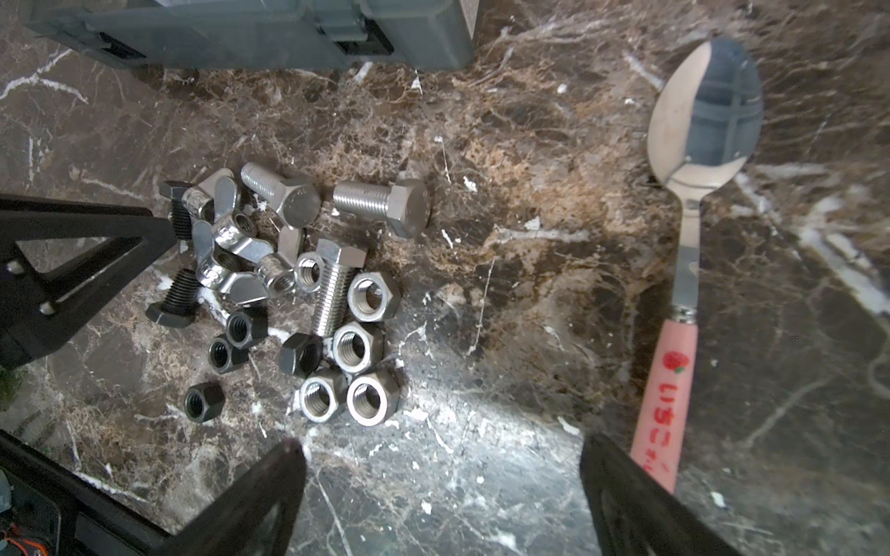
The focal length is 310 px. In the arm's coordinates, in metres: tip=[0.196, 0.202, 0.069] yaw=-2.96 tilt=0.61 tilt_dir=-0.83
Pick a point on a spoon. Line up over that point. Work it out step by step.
Spoon: at (709, 109)
Spot straight below the gripper: (485, 391)
Offset right in the picture ≈ 0.084 m
Offset up in the picture ≈ 0.104 m
Picture right, in the arm's axes = (cos(yaw), sin(yaw)) = (cos(-2.96), sin(-2.96)) = (-0.984, -0.181)
Picture up, in the arm's axes = (-sin(yaw), cos(yaw)) = (0.181, -0.984)
Move = offset right · picture right + offset up · picture up = 0.084 · (-0.984, -0.181) + 0.104 · (0.181, -0.984) = (-0.064, -0.118) m
New position = tip + move = (0.196, 0.202) + (-0.064, -0.118) = (0.132, 0.084) m
Distance to move = √((-0.064)² + (-0.118)²) = 0.134 m
Lined up already (within 0.02 m)? 0.134 ≥ 0.02, so no
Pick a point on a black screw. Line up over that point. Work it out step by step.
Black screw: at (171, 311)
Spot straight below the gripper: (485, 391)
Offset right in the picture ≈ -0.201 m
Offset up in the picture ≈ 0.033 m
Picture right, in the arm's axes = (cos(yaw), sin(yaw)) = (cos(-2.96), sin(-2.96)) = (-0.984, -0.181)
Picture up, in the arm's axes = (-sin(yaw), cos(yaw)) = (0.181, -0.984)
Move = offset right · picture right + offset up · picture up = -0.201 · (-0.984, -0.181) + 0.033 · (0.181, -0.984) = (0.204, 0.004) m
New position = tip + move = (0.196, 0.202) + (0.204, 0.004) = (0.400, 0.206) m
Distance to move = √(0.204² + 0.004²) = 0.204 m
Lined up already (within 0.02 m)? 0.204 ≥ 0.02, so no
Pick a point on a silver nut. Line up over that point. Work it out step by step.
Silver nut: at (369, 281)
Spot straight below the gripper: (485, 391)
Offset right in the picture ≈ -0.058 m
Offset up in the picture ≈ 0.050 m
Picture right, in the arm's axes = (cos(yaw), sin(yaw)) = (cos(-2.96), sin(-2.96)) = (-0.984, -0.181)
Picture up, in the arm's axes = (-sin(yaw), cos(yaw)) = (0.181, -0.984)
Move = offset right · picture right + offset up · picture up = -0.058 · (-0.984, -0.181) + 0.050 · (0.181, -0.984) = (0.066, -0.039) m
New position = tip + move = (0.196, 0.202) + (0.066, -0.039) = (0.262, 0.163) m
Distance to move = √(0.066² + (-0.039)²) = 0.077 m
Lined up already (within 0.02 m)? 0.077 ≥ 0.02, so no
